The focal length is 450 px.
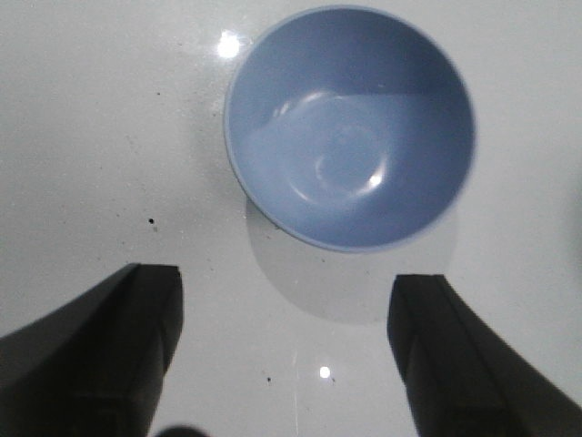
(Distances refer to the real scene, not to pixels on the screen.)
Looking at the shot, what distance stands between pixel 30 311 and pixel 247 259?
0.427 ft

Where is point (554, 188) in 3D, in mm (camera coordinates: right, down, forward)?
(169, -8, 291)

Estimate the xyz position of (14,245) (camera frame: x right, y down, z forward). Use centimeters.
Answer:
(-16.7, 2.7, 27.3)

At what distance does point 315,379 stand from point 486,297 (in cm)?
11.5

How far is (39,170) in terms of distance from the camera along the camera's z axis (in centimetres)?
28.2

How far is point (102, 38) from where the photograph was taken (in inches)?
11.80

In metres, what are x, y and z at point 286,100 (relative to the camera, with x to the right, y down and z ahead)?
(-0.003, -0.062, 0.281)

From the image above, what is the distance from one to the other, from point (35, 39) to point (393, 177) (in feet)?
0.819

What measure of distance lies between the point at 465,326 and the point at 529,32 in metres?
0.290

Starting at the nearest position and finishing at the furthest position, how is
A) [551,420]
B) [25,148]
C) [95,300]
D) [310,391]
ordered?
1. [551,420]
2. [95,300]
3. [310,391]
4. [25,148]

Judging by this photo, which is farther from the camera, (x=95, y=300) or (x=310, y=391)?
(x=310, y=391)

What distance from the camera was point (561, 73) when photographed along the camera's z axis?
12.04 inches

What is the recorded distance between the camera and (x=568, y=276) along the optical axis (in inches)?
11.05

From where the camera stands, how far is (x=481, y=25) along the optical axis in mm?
311

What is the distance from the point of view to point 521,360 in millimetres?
83

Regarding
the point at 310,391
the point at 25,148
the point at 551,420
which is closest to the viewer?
the point at 551,420

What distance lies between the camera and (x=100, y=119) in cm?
28.9

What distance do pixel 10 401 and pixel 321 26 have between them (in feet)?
0.773

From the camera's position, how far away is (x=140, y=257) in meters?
0.274

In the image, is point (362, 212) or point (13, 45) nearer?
point (362, 212)

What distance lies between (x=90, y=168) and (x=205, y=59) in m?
0.102

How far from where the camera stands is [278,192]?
0.274 metres

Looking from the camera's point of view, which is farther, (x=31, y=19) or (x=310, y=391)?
(x=31, y=19)
